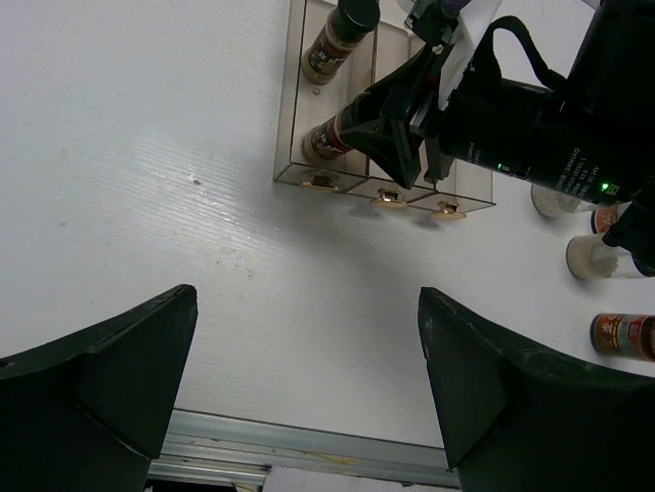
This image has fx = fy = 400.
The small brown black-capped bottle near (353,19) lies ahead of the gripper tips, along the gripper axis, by 0.292 metres.
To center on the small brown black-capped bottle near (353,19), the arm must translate right.
